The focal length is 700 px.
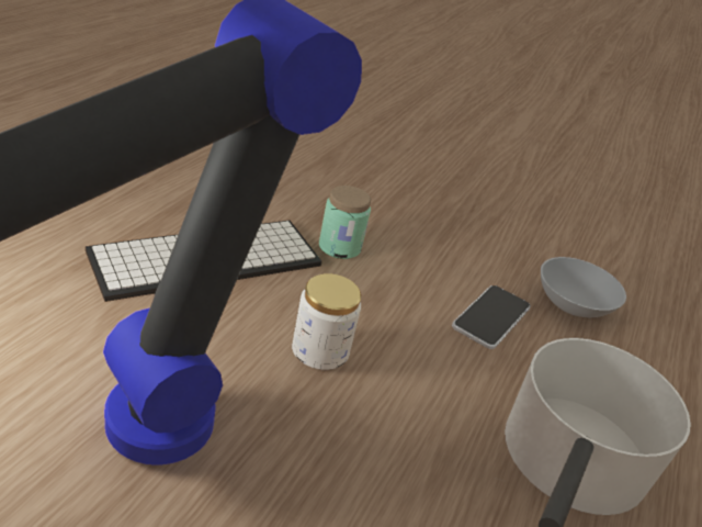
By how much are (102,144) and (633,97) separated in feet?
6.86

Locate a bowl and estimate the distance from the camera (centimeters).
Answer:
[581,287], 127.3 centimeters

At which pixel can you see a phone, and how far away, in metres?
[491,316], 1.153 metres

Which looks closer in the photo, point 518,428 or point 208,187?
point 208,187

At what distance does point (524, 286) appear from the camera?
126.0 cm

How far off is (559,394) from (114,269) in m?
0.69

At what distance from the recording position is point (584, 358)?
3.230ft

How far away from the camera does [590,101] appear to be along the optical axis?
2.16 meters

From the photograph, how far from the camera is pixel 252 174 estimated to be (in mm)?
677

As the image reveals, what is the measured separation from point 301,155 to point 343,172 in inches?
4.17

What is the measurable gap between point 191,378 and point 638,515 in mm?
579

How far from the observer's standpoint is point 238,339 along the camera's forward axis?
3.305ft

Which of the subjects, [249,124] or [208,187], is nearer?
[249,124]

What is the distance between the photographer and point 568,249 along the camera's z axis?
139.5cm

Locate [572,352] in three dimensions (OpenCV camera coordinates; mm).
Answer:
(306, 124, 978)

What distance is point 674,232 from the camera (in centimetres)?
154.3

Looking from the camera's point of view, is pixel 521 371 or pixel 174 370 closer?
pixel 174 370

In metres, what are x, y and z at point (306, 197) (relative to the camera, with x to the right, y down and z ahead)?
(-0.087, -0.130, 1.374)

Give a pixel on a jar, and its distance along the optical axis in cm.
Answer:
[327,321], 93.2 cm

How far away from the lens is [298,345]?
980 mm
